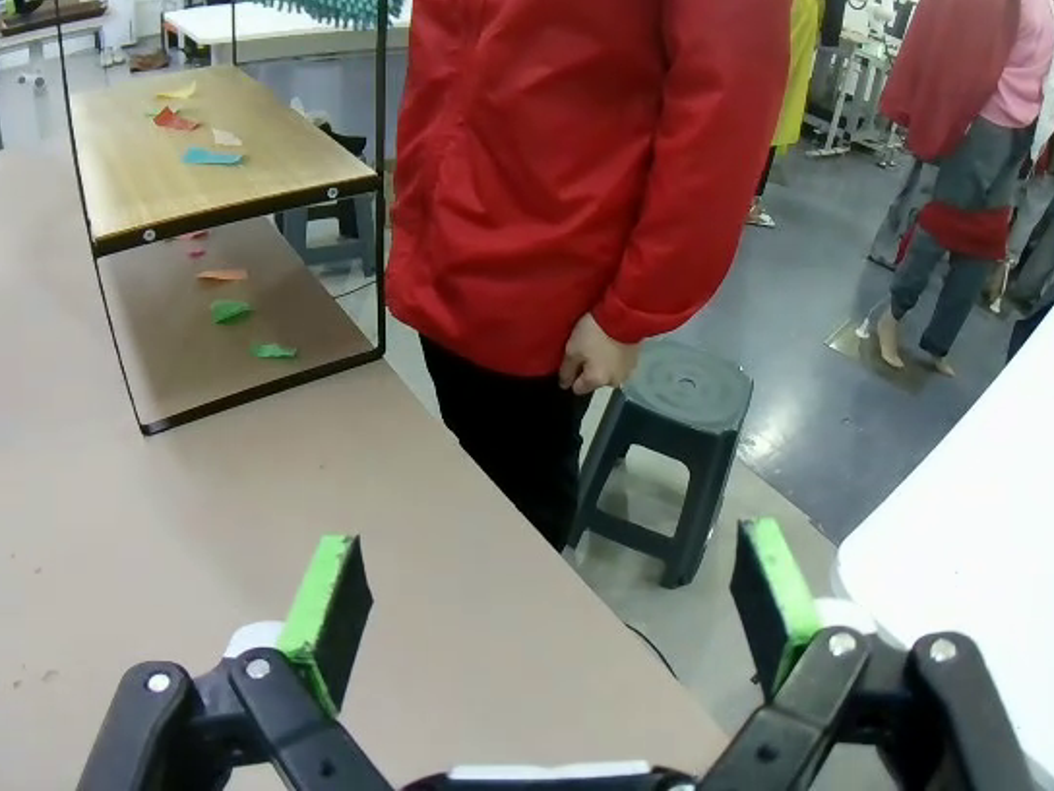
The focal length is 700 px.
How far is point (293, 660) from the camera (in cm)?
9.7
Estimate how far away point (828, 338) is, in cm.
231.0
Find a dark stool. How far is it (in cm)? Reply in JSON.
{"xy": [682, 408], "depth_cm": 127.4}
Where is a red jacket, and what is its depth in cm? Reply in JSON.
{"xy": [601, 33], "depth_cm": 56.8}
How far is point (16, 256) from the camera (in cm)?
64.1
